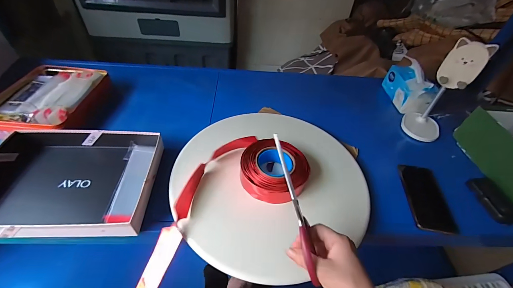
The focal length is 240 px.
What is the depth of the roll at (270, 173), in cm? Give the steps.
Opposite edges: (240, 171), (310, 171)
Actual span ≈ 14.4 cm
Span in pixels = 310 - 240 = 70 px
Distance = focal length · actual span / span in pixels = 240 · 14.4 / 70 = 49.4 cm
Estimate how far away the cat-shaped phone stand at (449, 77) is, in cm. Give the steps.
Opposite edges: (478, 42), (412, 138)
Actual span ≈ 30.9 cm
Span in pixels = √((478 - 412)² + (138 - 42)²) = 116 px
Distance = focal length · actual span / span in pixels = 240 · 30.9 / 116 = 63.9 cm
